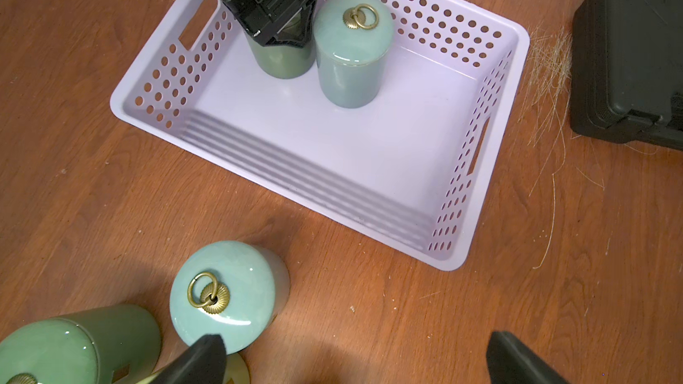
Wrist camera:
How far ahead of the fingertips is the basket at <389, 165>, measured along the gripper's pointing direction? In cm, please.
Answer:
25.1 cm.
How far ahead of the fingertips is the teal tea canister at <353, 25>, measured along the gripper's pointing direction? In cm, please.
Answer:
23.9 cm.
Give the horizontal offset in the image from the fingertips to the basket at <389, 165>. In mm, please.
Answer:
34 mm to the right to line up with the basket at <389, 165>.
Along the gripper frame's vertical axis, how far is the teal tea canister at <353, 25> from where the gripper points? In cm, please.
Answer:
The up/down move of the end effector in its own frame that lines it up with the teal tea canister at <353, 25> is 10.1 cm up.
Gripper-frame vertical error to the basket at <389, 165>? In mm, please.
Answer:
The up/down offset of the basket at <389, 165> from the tool axis, in the gripper frame, is 35 mm down.
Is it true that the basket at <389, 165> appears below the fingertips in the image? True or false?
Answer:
False.
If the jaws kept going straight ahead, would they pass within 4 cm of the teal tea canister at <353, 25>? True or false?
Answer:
false
